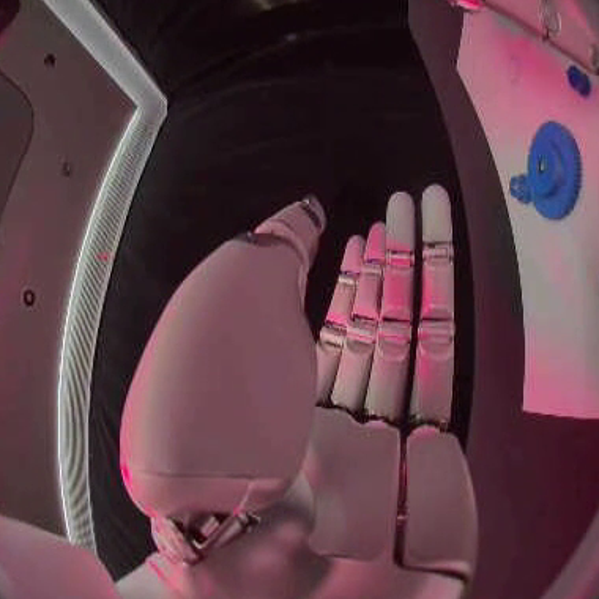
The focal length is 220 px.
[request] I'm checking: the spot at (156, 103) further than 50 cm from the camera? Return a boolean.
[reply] True
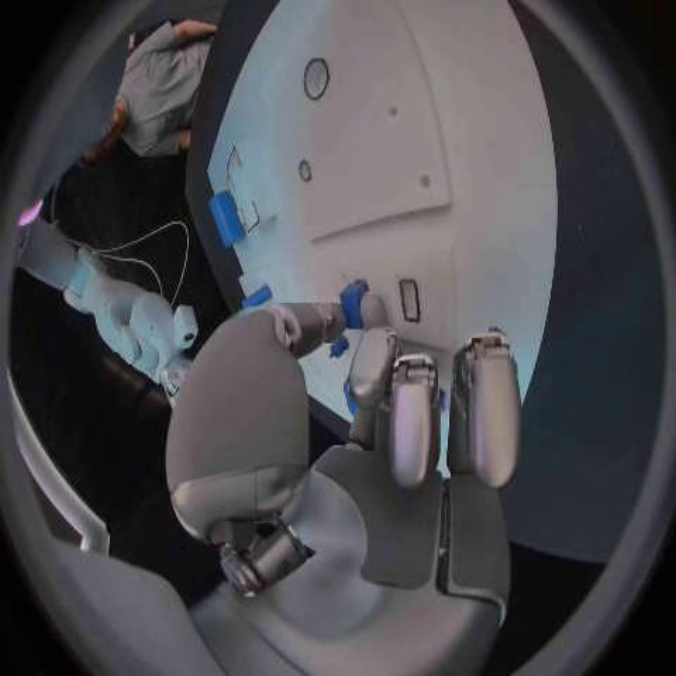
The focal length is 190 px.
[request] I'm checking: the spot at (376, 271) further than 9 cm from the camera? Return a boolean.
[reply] True
